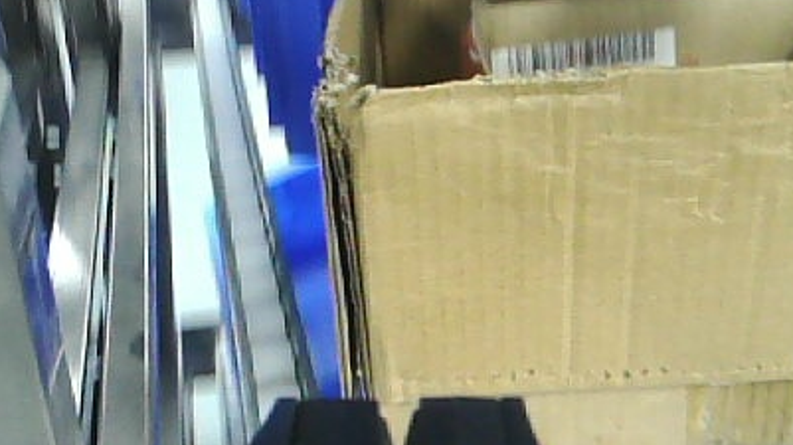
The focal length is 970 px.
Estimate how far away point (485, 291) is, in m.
0.358
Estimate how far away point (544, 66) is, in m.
0.501
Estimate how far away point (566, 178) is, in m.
0.335
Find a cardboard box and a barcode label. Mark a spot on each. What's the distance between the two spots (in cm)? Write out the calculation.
Cardboard box: pixel (744, 256), depth ≈ 34.9 cm
Barcode label: pixel (643, 48), depth ≈ 50.9 cm
Gap in the image plane ≈ 9.7 cm
Depth gap = 50.9 − 34.9 = 16.0 cm
Distance = √(gap in the image plane² + depth gap²) = √(9.7² + 16.0²) = 18.7 cm
